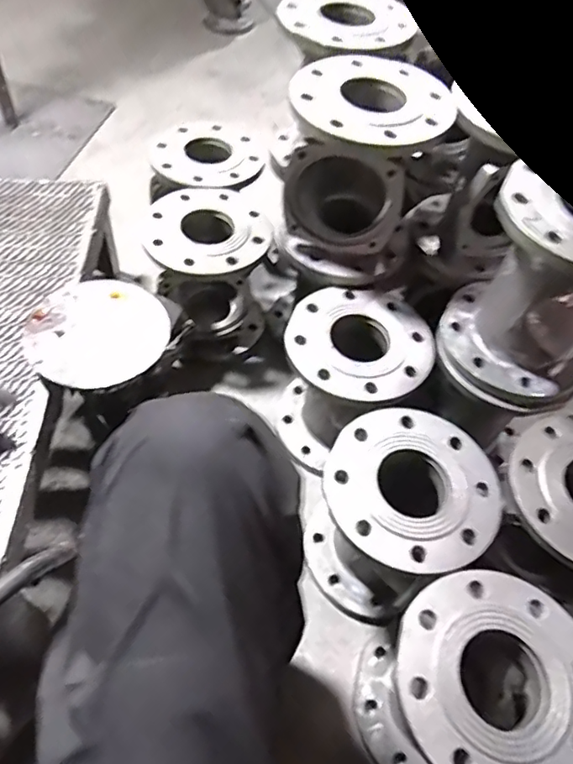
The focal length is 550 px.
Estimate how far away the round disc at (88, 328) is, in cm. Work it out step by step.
Edge pixels: (23, 335), (171, 335)
Physical size ≈ 18.2 cm
Size in the image = 171 - 23 = 148 px
Distance = focal length * physical size / size in the image = 550 * 18.2 / 148 = 67.6 cm
